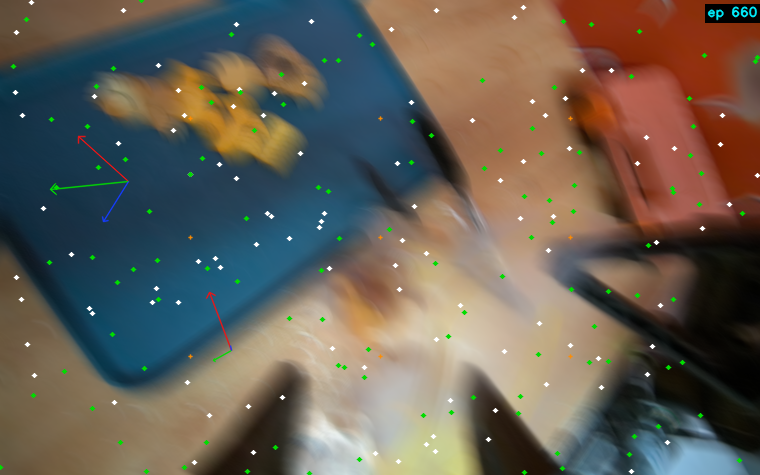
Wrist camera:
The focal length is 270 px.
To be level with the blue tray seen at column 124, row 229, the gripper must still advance 138 millimeters.
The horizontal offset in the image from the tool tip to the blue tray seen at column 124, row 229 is 220 millimeters to the left.
